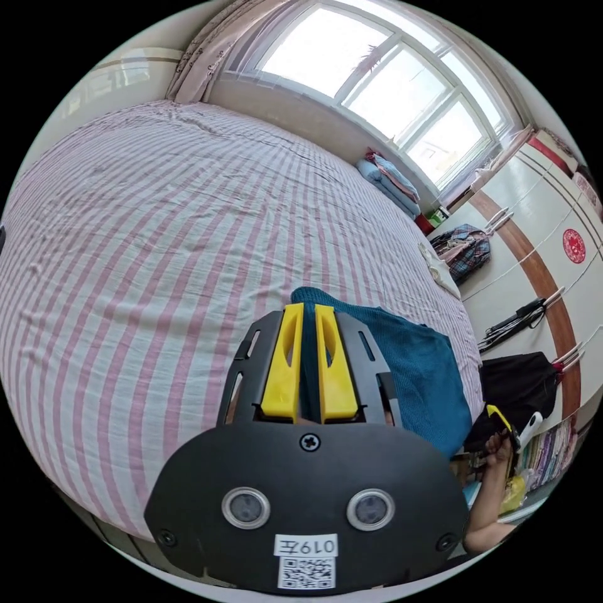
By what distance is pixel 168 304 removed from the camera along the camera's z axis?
21.8cm

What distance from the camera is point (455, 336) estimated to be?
0.71 meters

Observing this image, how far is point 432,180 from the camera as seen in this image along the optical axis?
2.05m

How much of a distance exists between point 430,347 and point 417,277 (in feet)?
1.42

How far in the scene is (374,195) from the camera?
1200mm

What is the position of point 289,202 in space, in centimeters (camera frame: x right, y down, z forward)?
(-4.7, -33.9, 53.1)

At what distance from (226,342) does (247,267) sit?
15.0 centimetres

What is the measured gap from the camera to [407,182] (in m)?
1.48

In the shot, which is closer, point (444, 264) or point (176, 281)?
point (176, 281)

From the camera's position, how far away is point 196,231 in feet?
0.98

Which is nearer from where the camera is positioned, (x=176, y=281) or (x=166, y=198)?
(x=176, y=281)

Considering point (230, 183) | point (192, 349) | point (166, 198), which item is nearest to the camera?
point (192, 349)

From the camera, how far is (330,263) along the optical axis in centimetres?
45.0

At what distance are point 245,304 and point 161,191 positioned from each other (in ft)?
1.19

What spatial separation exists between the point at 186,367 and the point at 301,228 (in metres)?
0.44

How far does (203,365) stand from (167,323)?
8.0 centimetres

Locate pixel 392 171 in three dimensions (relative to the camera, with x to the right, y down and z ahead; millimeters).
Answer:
(915, -1381, 1387)

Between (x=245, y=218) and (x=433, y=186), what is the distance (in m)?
3.27

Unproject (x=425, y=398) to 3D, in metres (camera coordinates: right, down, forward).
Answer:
(0.319, 0.246, 0.359)

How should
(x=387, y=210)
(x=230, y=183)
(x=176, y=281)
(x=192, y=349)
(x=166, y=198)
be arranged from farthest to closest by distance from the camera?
(x=387, y=210) → (x=230, y=183) → (x=166, y=198) → (x=176, y=281) → (x=192, y=349)

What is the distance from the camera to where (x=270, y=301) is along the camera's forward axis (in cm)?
31.1

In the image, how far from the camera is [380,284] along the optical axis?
527 millimetres

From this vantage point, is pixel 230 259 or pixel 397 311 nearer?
pixel 230 259
